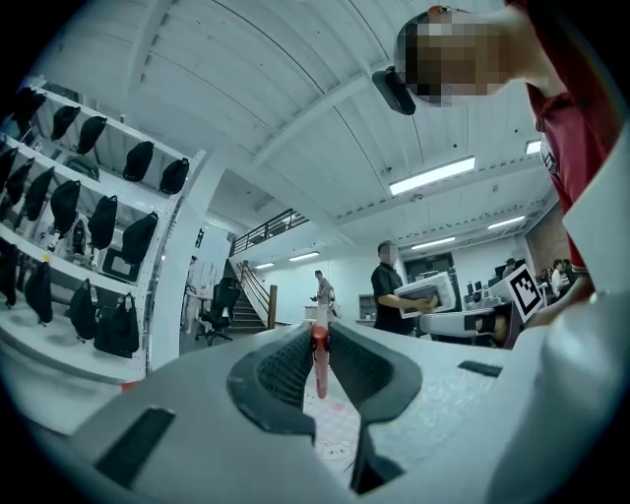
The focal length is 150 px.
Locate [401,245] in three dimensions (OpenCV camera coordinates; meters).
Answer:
(2.591, -0.161, 4.200)

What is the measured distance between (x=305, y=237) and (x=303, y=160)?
2.178m

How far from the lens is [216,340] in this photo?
2.094m

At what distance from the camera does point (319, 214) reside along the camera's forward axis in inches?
112.03

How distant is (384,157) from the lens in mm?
1753

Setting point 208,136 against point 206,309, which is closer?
point 208,136

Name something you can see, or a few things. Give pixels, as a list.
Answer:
- red marker (321, 365)

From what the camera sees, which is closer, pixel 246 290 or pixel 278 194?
pixel 278 194

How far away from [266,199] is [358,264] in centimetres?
514.6

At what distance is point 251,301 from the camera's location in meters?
4.315

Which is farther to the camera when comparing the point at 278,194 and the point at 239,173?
the point at 278,194

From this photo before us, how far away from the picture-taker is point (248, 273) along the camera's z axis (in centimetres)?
488.7

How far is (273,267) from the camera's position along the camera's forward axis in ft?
19.011

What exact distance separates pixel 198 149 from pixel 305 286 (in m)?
4.217

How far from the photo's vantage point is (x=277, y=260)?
18.505 feet

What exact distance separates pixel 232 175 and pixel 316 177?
4.522 metres

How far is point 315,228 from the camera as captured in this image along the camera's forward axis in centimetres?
349.9

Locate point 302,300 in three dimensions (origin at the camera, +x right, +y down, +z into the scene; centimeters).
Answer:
(-42.7, 155.8, 449.1)
